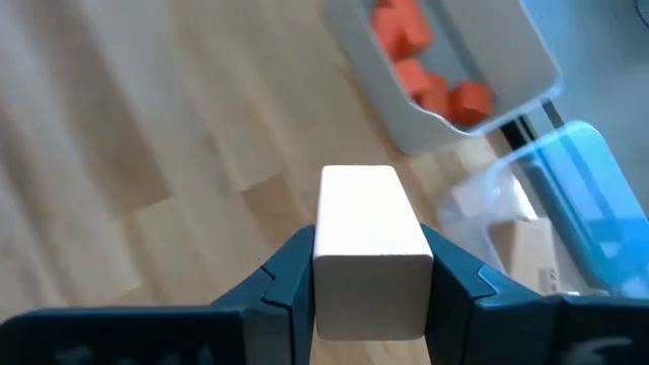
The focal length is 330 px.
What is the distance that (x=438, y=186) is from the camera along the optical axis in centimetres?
32.7

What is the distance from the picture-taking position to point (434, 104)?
1.031 feet

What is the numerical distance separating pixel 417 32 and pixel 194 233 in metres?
0.27

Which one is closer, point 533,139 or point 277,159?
point 277,159

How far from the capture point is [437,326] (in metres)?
0.08

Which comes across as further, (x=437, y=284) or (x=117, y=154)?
(x=117, y=154)

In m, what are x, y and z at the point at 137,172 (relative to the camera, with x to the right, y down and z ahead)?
(-0.145, -0.008, 0.245)

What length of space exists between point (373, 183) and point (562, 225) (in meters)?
0.33

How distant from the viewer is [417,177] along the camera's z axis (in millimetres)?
321

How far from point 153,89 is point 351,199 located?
0.23 meters

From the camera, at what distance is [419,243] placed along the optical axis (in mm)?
83

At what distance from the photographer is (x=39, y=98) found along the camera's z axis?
0.772 ft

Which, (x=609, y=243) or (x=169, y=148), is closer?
(x=169, y=148)

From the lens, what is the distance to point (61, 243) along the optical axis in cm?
22.0

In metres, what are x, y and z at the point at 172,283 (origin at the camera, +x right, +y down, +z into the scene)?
(-0.114, 0.072, 0.236)

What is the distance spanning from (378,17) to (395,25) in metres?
0.02

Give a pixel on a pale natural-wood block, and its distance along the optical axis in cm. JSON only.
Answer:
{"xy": [370, 248], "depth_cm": 8.1}

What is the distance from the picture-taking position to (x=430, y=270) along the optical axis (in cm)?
8.1
